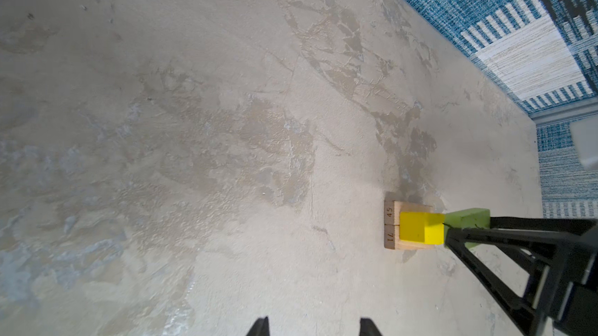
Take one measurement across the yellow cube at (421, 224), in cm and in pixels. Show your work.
True span ≈ 2.9 cm
Opposite edges: (421, 242), (422, 212)
Span in the image = √((422 − 421)² + (242 − 212)²) = 30 px
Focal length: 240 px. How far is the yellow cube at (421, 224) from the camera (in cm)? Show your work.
Depth = focal length × true span ÷ span in the image = 240 × 2.9 ÷ 30 = 23.2 cm
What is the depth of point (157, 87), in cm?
16.3
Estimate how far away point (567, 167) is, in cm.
59.8
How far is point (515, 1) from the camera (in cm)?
37.5
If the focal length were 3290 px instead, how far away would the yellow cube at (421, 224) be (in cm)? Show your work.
Depth = focal length × true span ÷ span in the image = 3290 × 2.9 ÷ 30 = 318.0 cm
